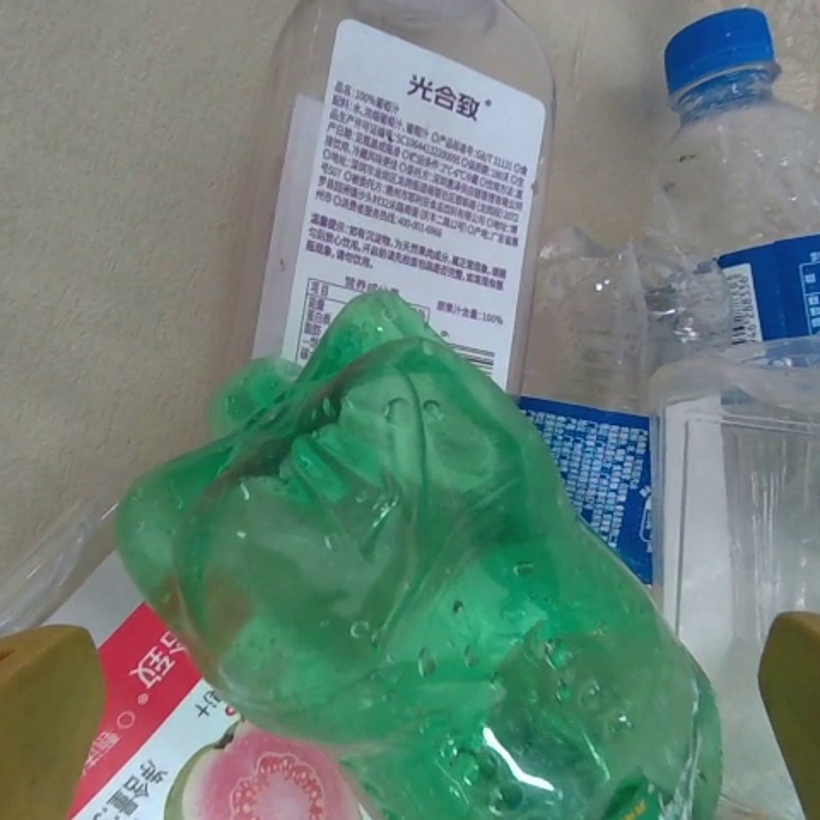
Question: Going to the crushed green bottle seen at (409, 564) after the blue-capped bottle seen at (750, 188), would the gripper head right or left?
Answer: left

Question: If you index the photo as a matrix with rows counted from the top, does the crushed green bottle seen at (409, 564) sit in an earlier row than the white-labelled bottle seen at (390, 188)?
Answer: no

Question: With equal real widths, which would appear wider in the image: the white-labelled bottle seen at (390, 188) or the crushed green bottle seen at (409, 564)?
Answer: the crushed green bottle

Question: To wedge a folded napkin into the gap between the blue-capped bottle seen at (750, 188) and the crushed green bottle seen at (409, 564), which side of the crushed green bottle seen at (409, 564) should it go against, from the camera's view: left or right?
Answer: right

Question: If a function returns true when its first argument is nearer the camera, does `check(the crushed green bottle seen at (409, 564), the blue-capped bottle seen at (750, 188))` return true?
Answer: yes

